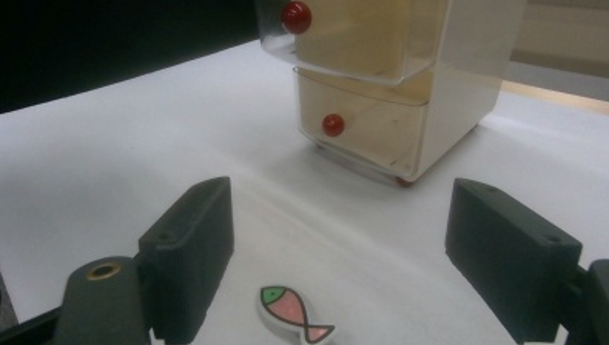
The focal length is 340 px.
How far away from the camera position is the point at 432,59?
202 millimetres

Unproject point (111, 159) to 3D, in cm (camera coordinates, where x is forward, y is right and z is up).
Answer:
(33.3, -19.1, 1.3)

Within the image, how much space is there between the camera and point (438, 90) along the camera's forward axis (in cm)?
21.8

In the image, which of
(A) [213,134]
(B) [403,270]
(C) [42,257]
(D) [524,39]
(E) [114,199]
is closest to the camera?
(B) [403,270]

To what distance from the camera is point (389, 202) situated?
26.2cm

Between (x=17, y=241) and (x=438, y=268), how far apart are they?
0.985 feet

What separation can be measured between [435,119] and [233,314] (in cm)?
18.4

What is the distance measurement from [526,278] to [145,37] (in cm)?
62.5

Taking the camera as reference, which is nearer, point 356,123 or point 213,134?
point 356,123

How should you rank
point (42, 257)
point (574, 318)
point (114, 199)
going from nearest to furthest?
point (574, 318) → point (42, 257) → point (114, 199)

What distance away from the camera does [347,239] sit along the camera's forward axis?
0.768ft

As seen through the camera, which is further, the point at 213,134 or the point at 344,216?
the point at 213,134

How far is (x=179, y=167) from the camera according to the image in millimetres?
318

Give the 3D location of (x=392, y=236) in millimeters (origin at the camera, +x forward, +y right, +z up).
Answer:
(234, 62, -45)

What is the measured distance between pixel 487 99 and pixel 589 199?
119 mm

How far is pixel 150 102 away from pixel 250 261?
1.027ft

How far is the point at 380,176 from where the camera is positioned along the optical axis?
0.955ft

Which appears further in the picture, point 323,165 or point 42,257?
point 323,165

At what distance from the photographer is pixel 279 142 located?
34.6cm

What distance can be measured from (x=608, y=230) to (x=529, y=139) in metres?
0.12

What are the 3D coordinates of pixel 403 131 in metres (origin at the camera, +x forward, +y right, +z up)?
(0.234, 0.069, 0.028)

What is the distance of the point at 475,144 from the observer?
1.059ft

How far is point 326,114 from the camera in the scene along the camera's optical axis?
270mm
